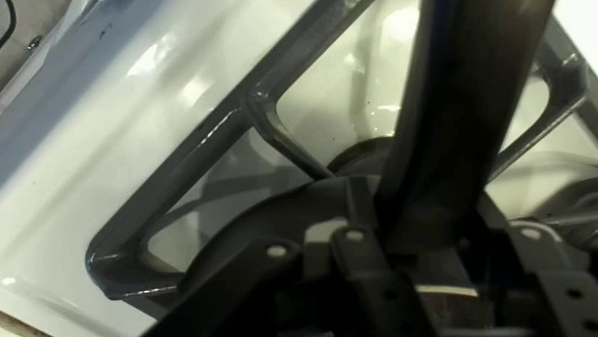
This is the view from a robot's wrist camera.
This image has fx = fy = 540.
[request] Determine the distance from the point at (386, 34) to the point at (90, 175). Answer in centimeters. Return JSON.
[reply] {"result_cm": 16.5}
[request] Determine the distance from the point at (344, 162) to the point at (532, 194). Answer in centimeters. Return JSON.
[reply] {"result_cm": 13.3}
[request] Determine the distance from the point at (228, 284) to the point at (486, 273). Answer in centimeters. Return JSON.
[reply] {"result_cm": 6.9}
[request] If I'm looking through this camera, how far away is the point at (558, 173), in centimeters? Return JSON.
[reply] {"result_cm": 33.2}
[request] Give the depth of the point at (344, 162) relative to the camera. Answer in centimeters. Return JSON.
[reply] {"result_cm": 30.0}
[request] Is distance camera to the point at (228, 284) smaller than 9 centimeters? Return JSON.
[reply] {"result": false}
